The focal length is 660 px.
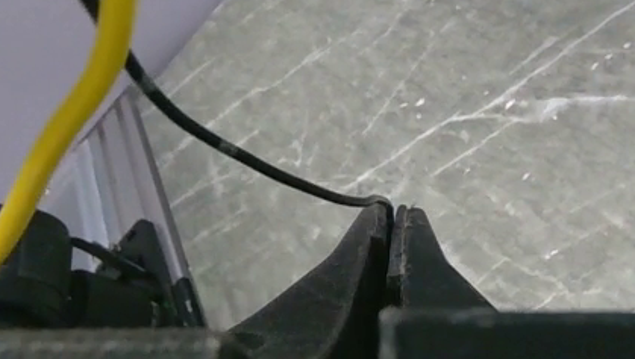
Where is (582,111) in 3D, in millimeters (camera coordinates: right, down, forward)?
(140, -36, 329)

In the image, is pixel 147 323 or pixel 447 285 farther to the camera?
pixel 147 323

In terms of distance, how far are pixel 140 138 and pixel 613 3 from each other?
0.457 meters

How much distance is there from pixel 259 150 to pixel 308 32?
0.347 feet

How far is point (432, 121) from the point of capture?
15.81 inches

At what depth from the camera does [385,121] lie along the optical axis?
431 mm

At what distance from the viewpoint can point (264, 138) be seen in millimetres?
516

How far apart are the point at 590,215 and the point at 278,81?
11.85 inches

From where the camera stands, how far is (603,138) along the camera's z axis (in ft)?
1.031

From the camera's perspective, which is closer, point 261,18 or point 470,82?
point 470,82

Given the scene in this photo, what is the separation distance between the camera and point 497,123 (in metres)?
0.366

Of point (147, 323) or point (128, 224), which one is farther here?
point (128, 224)

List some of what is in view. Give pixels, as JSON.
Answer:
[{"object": "thin black cable", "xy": [209, 137]}, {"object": "thicker yellow cable", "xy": [115, 37]}]

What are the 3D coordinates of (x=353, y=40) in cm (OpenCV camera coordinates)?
(2.8, -10.5, 49.1)

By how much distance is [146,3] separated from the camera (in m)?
0.666

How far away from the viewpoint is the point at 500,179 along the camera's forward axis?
349mm

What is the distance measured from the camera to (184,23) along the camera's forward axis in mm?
682

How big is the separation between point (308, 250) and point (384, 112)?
0.103m
